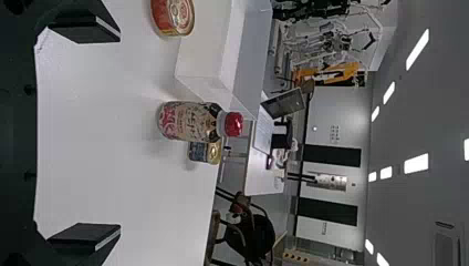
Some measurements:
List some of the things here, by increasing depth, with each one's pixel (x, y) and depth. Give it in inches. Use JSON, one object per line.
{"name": "white desk", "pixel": [103, 159], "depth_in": 11.8}
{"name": "soy sauce bottle", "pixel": [206, 122], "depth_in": 14.0}
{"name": "red tin can", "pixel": [173, 18], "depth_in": 14.2}
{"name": "white box", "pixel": [197, 31], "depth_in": 16.4}
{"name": "computer monitor", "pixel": [292, 101], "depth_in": 53.9}
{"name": "white desk", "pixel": [257, 180], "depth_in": 55.5}
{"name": "black chair", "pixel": [279, 141], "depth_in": 63.8}
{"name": "black chair", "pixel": [253, 237], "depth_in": 64.4}

